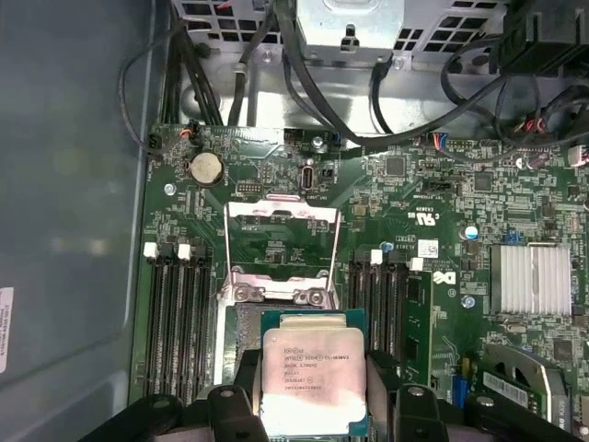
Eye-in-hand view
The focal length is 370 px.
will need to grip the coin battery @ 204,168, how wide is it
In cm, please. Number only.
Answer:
2.2
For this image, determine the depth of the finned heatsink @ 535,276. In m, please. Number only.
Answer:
0.223
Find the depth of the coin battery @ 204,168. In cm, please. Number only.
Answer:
23.3
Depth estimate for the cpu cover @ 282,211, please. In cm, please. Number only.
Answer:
23.3
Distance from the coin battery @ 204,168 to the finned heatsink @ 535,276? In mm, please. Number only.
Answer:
216
